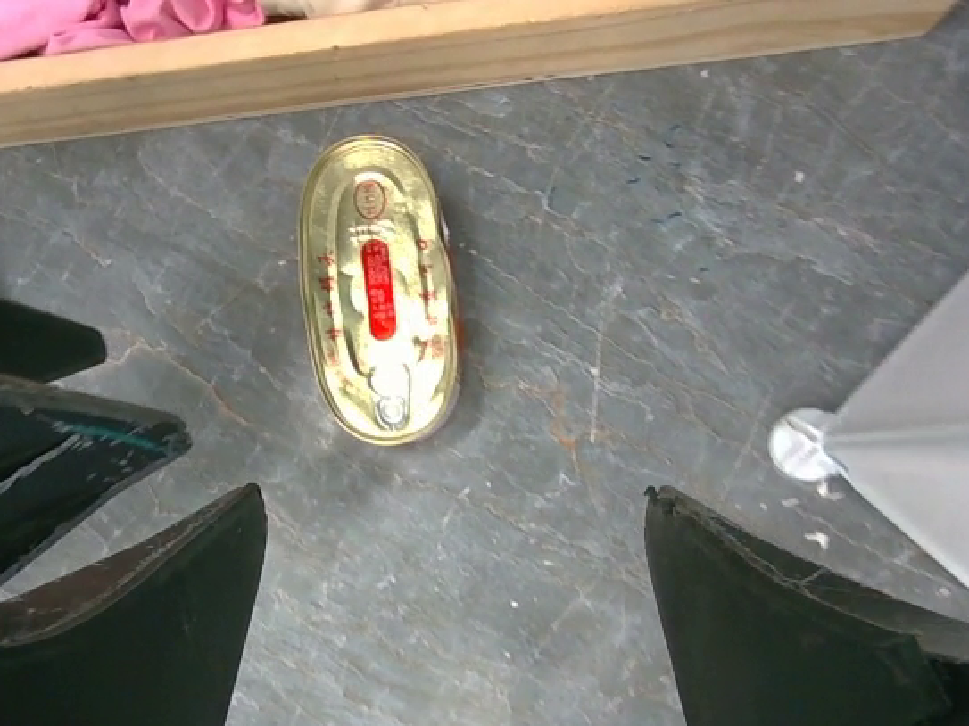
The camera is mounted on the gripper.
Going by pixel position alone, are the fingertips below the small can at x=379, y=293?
yes
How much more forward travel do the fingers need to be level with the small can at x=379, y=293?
17.9 cm
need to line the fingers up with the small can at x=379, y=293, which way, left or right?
left
